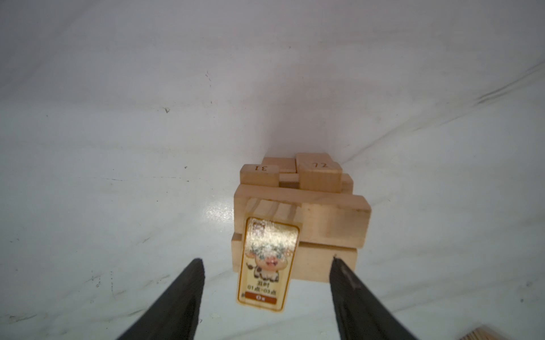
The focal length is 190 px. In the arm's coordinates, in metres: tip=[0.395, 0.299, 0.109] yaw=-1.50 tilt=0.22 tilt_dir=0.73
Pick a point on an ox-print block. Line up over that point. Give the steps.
Ox-print block: at (270, 241)
Where the gripper would land: (265, 260)
Offset right in the picture ≈ 0.003 m
Offset up in the picture ≈ 0.012 m
Picture right, in the arm's axes = (cos(yaw), sin(yaw)) = (cos(-1.50), sin(-1.50)) = (0.071, -0.997)
Picture up, in the arm's axes = (-sin(yaw), cos(yaw)) = (0.997, 0.071)
Move = offset right · picture right + offset up · picture up = 0.003 · (0.071, -0.997) + 0.012 · (0.997, 0.071) = (0.012, -0.002) m
New position = tip + move = (0.395, 0.299) + (0.012, -0.002) = (0.407, 0.297) m
Distance to move = √(0.012² + (-0.002)²) = 0.012 m
Lined up before the move (within 0.02 m)? 0.012 < 0.02, so yes
